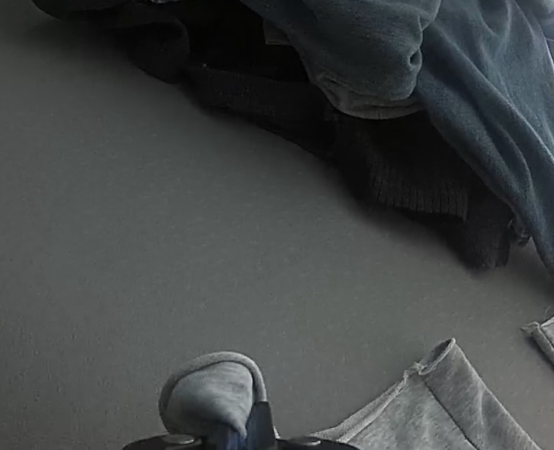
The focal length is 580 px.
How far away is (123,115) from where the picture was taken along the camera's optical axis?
38.5 cm

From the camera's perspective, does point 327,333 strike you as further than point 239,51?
No

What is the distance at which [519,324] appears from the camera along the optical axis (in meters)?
0.366

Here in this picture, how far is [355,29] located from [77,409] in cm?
27.3

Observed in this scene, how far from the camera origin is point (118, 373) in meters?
0.242

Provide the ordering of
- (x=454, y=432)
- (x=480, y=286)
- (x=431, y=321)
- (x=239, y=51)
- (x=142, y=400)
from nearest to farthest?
(x=142, y=400) < (x=454, y=432) < (x=431, y=321) < (x=480, y=286) < (x=239, y=51)

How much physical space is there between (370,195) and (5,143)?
0.236m

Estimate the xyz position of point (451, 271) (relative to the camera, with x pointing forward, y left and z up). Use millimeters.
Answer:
(380, -117, -30)

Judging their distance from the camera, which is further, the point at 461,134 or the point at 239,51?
the point at 239,51

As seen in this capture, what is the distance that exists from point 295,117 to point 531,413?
25.4 centimetres

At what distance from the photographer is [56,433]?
0.211m

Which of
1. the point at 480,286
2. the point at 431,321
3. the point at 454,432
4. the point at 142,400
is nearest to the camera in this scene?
the point at 142,400

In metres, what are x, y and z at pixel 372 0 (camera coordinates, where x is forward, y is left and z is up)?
(0.350, -0.062, 0.144)

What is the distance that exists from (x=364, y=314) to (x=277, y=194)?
0.327ft

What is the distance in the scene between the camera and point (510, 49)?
436 mm

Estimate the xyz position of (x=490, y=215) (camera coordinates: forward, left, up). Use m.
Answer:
(0.391, -0.149, 0.008)

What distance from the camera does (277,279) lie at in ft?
1.045

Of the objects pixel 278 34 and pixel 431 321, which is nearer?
pixel 431 321

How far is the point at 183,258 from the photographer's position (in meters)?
0.306

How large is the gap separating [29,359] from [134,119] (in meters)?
0.202

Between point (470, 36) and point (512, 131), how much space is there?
0.270 ft

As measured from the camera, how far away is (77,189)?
31.7 cm

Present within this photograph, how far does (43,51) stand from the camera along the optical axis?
418mm
